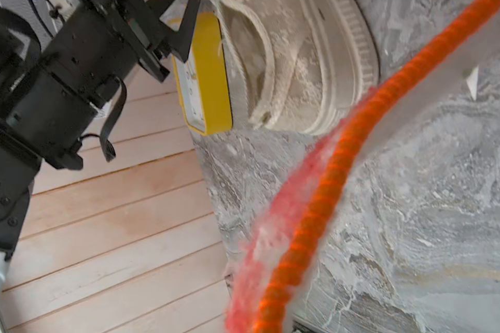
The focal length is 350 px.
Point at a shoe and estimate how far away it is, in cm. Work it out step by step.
Pixel: (296, 37)
Edge pixels: (220, 21), (359, 11)
Size in the image = sqrt((359 - 220)**2 + (21 - 11)**2) = 139 px
True size ~ 10.0 cm
Distance from the camera = focal length * true size / size in the image = 350 * 10.0 / 139 = 25.2 cm
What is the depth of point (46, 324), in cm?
64.2
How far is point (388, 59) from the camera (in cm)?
24.0
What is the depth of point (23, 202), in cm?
26.7
